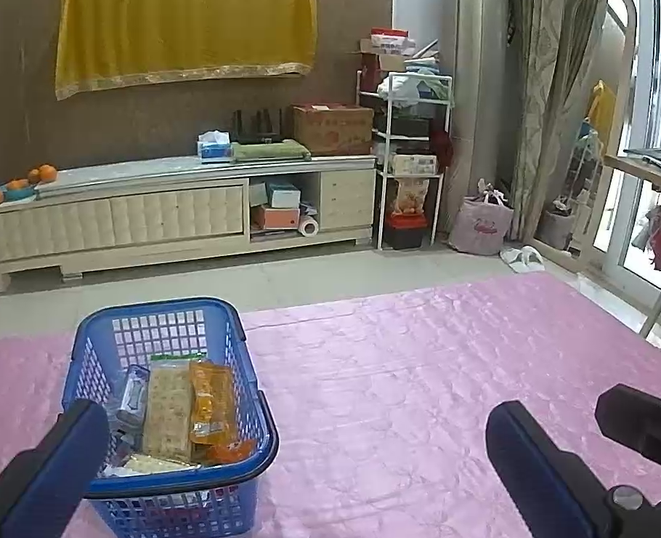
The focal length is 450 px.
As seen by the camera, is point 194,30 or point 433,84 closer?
point 194,30

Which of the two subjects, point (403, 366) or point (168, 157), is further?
point (168, 157)

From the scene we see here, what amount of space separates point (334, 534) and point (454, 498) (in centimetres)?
13.0

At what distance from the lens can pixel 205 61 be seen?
5.607 feet

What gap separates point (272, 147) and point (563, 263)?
148.3 centimetres

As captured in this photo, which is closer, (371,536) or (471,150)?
(371,536)

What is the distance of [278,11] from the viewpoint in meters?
1.73

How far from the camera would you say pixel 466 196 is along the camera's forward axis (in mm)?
2045

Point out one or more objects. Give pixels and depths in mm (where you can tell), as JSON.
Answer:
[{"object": "orange packet", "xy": [216, 407], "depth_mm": 421}, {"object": "cracker pack", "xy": [169, 411], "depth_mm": 409}, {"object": "blue plastic basket", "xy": [173, 344], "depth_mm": 492}, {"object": "silvery packet", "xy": [130, 400], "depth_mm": 398}, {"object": "pale pack", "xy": [151, 464]}]

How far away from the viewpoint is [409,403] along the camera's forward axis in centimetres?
53.4

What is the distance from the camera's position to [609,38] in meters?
1.98

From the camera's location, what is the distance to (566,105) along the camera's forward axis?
6.622ft

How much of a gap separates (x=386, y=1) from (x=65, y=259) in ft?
6.27

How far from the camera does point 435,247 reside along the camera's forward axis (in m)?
2.10

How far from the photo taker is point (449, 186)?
6.728ft

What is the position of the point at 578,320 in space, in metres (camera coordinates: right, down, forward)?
(0.457, 0.093, 0.723)

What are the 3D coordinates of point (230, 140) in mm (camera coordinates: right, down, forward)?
(-438, -572, 1891)

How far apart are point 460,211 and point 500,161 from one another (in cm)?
39.2
